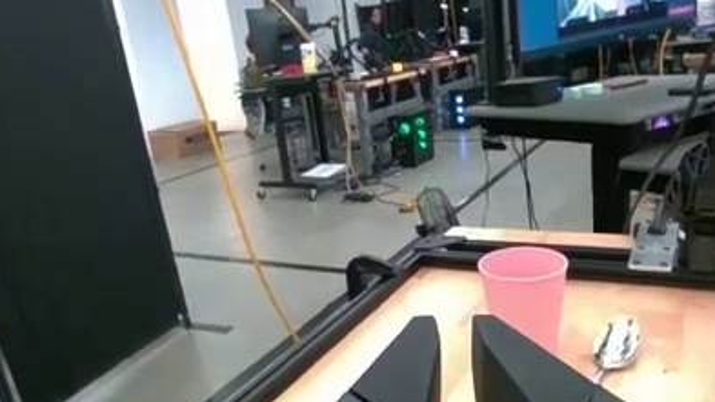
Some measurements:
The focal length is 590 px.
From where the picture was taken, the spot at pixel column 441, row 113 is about 5.63 metres away.
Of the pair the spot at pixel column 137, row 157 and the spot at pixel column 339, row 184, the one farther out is the spot at pixel column 339, row 184.
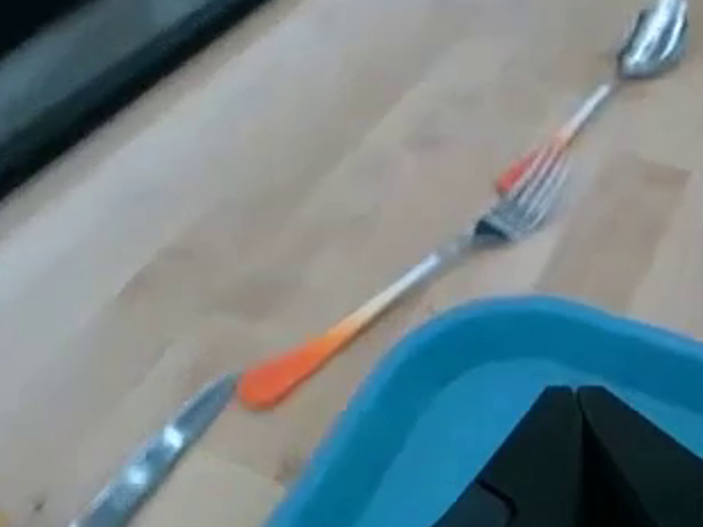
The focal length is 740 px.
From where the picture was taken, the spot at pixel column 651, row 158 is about 0.40 metres away.
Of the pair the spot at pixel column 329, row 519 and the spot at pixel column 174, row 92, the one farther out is the spot at pixel column 174, row 92.
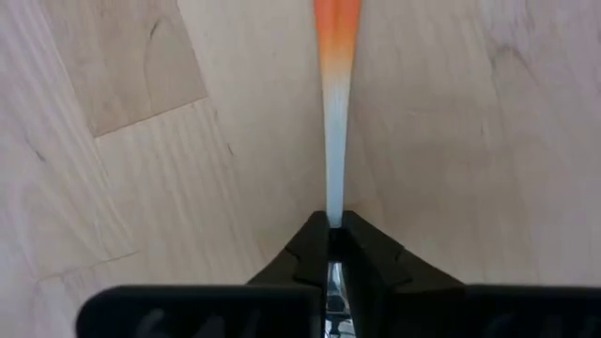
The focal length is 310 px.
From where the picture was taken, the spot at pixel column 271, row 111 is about 0.11 metres away.
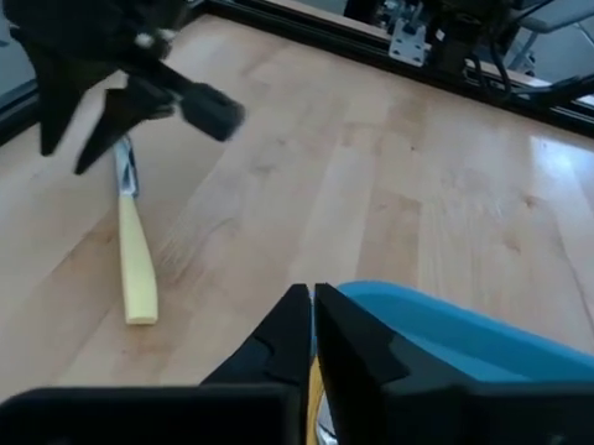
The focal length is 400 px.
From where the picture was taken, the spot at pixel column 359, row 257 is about 0.32 metres away.
